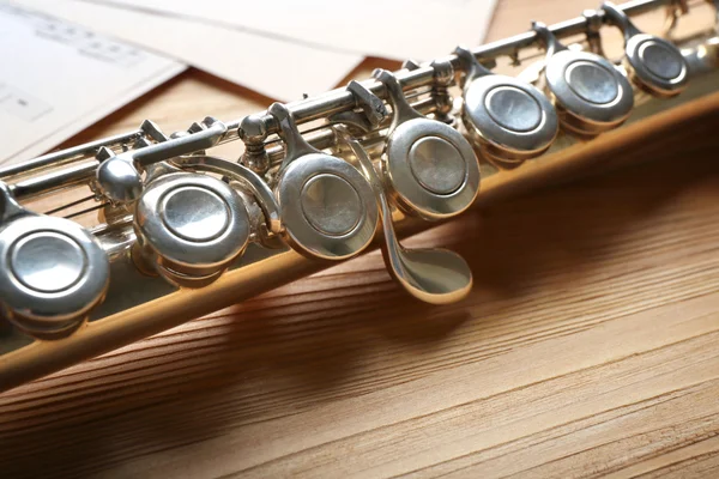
Input: Need depth of the flute lever from the camera.
Output: Roughly 185 mm
Input: The spot at <247, 405> and the spot at <641, 236>: which is further from the camera?
Output: The spot at <641, 236>
Input: Looking at this photo, what's the depth of the spot at <614, 335>?
Output: Roughly 190 mm
Input: The flute key pad near <191, 226> — depth?
Output: Roughly 158 mm
Input: distance from camera to the round flute key near <321, 198>?
Output: Roughly 168 mm
Input: What's the range from the camera to the spot at <55, 134>?
Output: Roughly 211 mm
Input: Distance from the flute lever near <412, 262> to the flute key pad near <191, 226>?
Output: Roughly 42 mm
